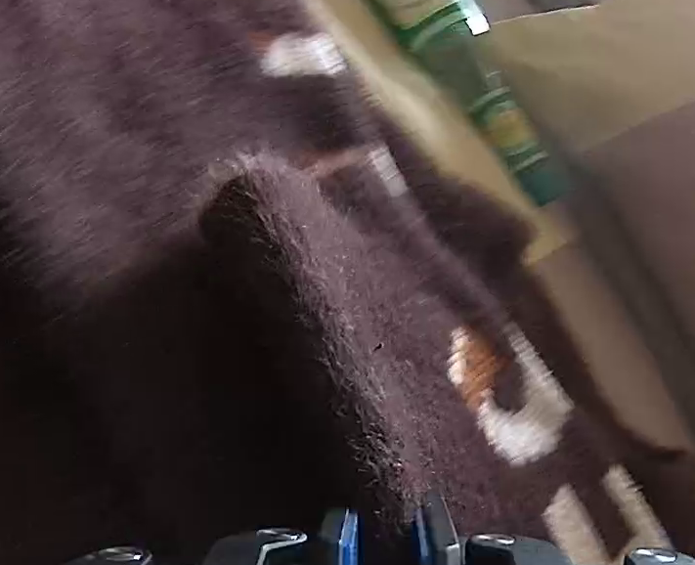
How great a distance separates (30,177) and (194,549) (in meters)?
0.090

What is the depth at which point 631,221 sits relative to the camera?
1.324 ft

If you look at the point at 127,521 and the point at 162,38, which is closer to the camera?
the point at 127,521

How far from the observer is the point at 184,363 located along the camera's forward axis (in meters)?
0.155

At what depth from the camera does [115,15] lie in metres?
0.205

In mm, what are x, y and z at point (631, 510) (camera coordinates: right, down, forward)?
(97, 77, 227)

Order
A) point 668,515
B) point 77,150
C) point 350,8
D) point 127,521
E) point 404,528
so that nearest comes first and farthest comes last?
point 404,528, point 127,521, point 77,150, point 668,515, point 350,8

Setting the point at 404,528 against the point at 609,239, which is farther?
the point at 609,239

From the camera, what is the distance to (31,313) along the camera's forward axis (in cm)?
14.5

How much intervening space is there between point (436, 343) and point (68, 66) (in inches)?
5.07

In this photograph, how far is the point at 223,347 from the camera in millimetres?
160

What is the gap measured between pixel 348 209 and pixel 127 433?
10.3 centimetres

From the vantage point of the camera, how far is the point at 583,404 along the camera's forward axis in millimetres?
271

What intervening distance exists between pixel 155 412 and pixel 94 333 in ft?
0.069

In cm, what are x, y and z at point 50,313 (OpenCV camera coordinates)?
(-6.3, 0.6, 14.5)

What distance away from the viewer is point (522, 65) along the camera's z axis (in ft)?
1.387

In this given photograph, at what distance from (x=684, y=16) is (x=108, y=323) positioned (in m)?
0.399

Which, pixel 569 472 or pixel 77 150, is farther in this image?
pixel 569 472

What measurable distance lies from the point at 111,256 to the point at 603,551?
170 mm

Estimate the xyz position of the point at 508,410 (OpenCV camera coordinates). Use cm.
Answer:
(4.9, 3.9, 21.8)

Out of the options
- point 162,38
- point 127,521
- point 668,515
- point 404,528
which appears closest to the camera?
point 404,528

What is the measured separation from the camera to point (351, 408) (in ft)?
0.422

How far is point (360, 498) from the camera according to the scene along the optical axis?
0.125 metres
